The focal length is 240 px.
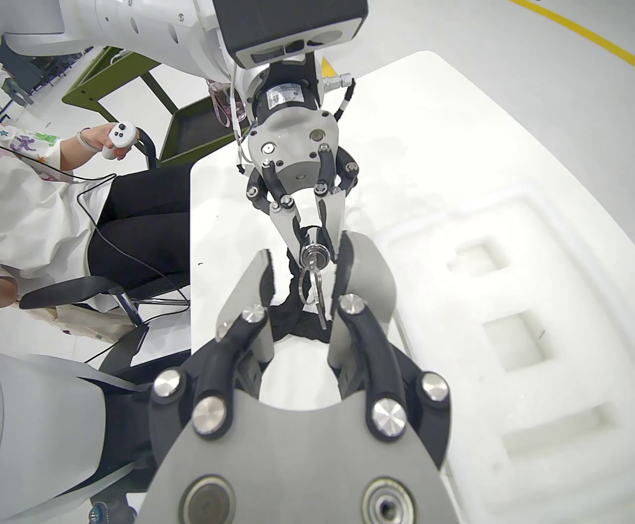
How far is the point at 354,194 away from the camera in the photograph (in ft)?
1.284

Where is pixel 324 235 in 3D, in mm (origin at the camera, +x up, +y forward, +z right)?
(12, 167, 11)

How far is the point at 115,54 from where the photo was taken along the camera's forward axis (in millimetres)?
745

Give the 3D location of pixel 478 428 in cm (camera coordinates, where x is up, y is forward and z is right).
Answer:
(-16.7, 20.7, 16.3)

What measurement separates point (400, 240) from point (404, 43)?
189.8 centimetres

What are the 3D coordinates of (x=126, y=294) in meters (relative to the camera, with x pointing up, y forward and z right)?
(-0.116, 0.647, -0.504)

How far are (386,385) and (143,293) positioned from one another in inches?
29.97

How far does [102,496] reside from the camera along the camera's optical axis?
52.5 cm

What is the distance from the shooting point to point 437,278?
10.88 inches

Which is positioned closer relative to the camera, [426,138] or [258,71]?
[258,71]

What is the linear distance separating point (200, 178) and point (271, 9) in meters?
0.511

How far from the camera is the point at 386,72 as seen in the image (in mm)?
489

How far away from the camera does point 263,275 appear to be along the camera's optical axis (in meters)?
0.106

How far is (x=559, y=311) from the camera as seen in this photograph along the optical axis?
0.230 m

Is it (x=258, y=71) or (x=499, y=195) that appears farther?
(x=499, y=195)

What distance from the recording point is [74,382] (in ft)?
1.145

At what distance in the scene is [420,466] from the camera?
0.161ft

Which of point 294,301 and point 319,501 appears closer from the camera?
point 319,501

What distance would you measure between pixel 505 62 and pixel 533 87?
24.1cm

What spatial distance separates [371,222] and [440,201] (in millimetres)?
105

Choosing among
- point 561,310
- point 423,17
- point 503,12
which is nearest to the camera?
point 561,310

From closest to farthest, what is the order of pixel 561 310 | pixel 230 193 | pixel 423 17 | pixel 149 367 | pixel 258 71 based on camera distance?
pixel 258 71 → pixel 561 310 → pixel 230 193 → pixel 149 367 → pixel 423 17

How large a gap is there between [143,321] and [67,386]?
0.458 m
